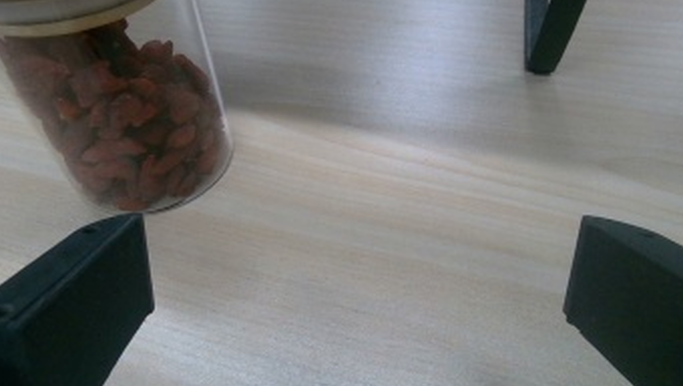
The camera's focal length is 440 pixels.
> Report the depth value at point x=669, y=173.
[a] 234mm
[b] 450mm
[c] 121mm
a
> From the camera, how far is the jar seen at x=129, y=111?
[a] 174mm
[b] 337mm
a
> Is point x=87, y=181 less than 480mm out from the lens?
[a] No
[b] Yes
b
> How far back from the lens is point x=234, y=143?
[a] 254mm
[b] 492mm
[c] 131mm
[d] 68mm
a
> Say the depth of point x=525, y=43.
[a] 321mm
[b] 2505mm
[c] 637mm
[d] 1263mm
a
